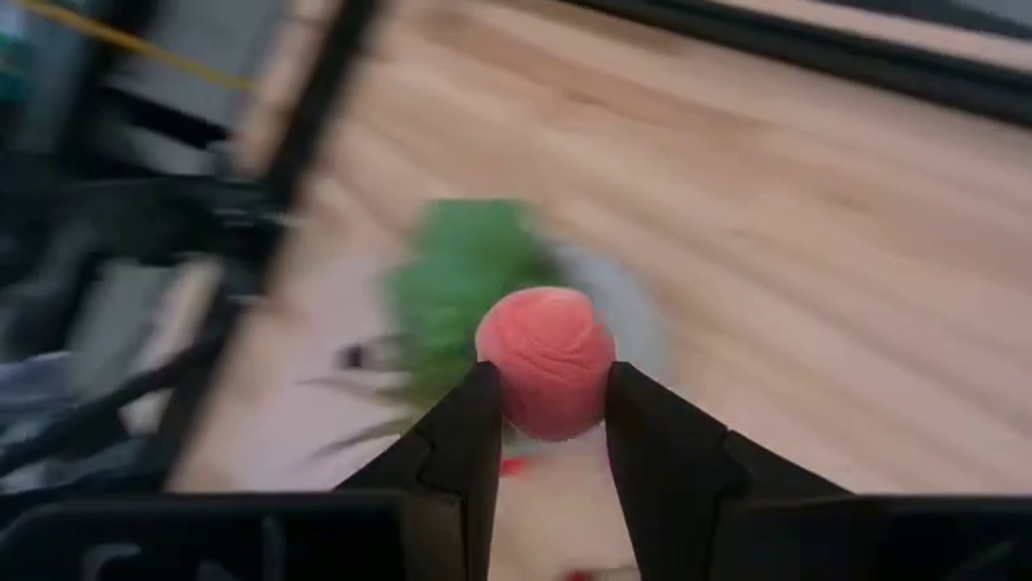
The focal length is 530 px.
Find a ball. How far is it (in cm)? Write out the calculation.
Position in the image: (542, 336)
Edge pixels: (519, 291), (583, 431)
Span in pixels = √((583 - 519)² + (431 - 291)²) = 154 px
Real span ≈ 3.2 cm
Depth = focal length × real span / span in pixels = 530 × 3.2 / 154 = 11.0 cm
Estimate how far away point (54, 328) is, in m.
0.871
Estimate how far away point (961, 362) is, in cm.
26.6
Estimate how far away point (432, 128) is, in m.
0.503
